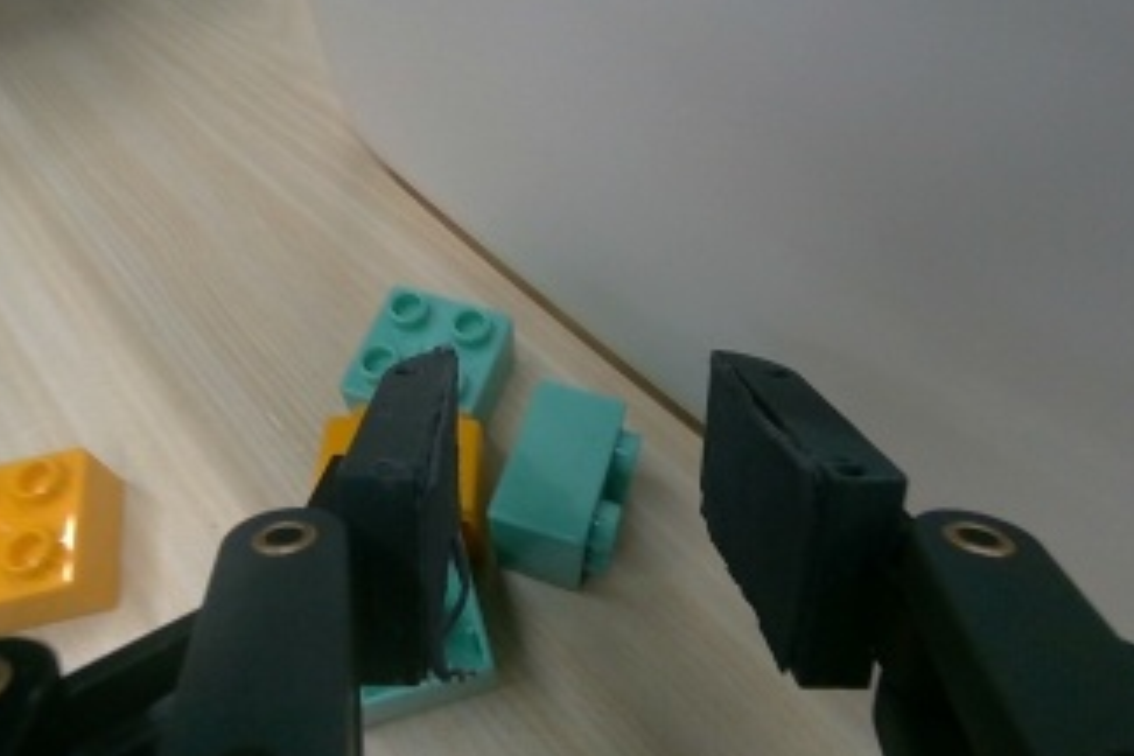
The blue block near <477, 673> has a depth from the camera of fourteen centimetres.
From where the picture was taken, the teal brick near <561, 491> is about fourteen centimetres away.
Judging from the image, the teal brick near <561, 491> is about four centimetres long.
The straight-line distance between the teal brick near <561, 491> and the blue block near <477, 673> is four centimetres.
